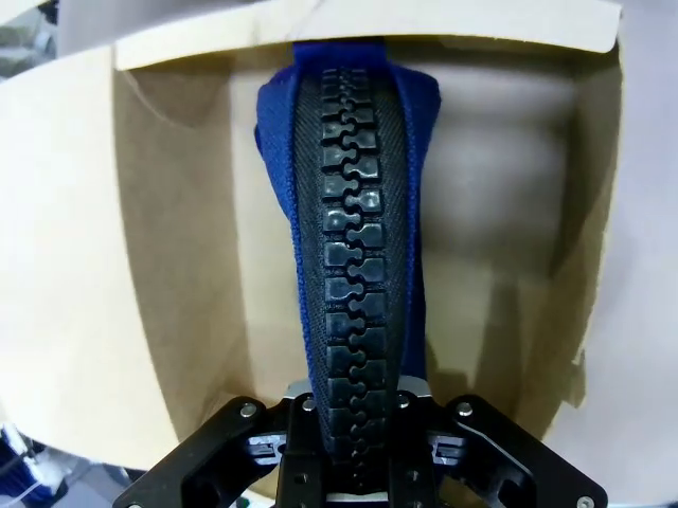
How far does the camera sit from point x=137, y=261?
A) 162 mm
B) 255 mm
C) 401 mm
A
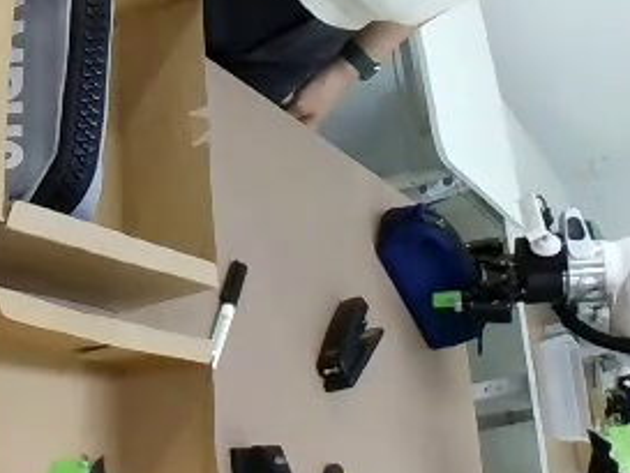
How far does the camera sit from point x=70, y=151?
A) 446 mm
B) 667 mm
A
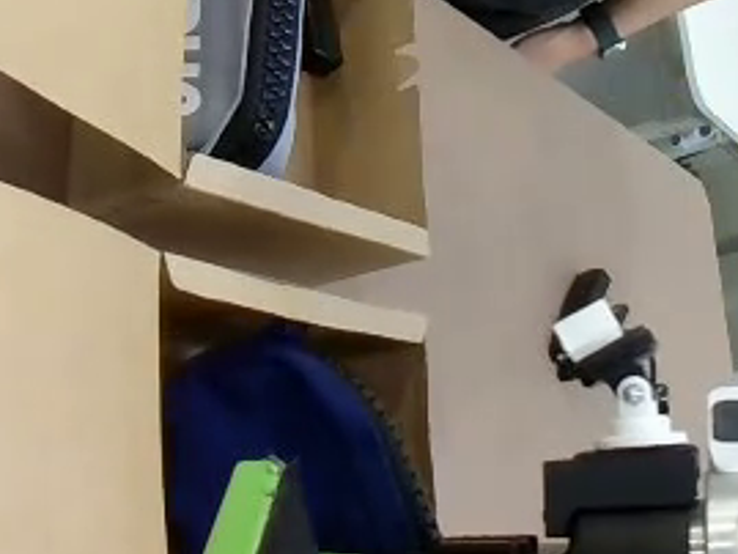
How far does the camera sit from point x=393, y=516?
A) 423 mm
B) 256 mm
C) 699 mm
A
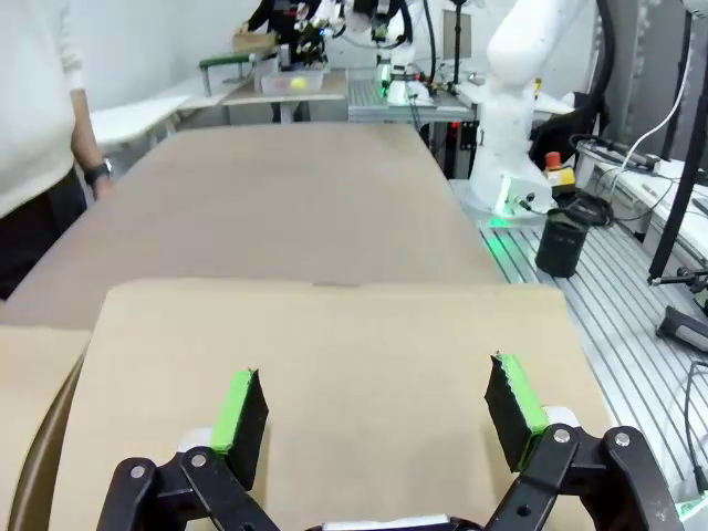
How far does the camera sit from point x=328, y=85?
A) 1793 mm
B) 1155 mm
A
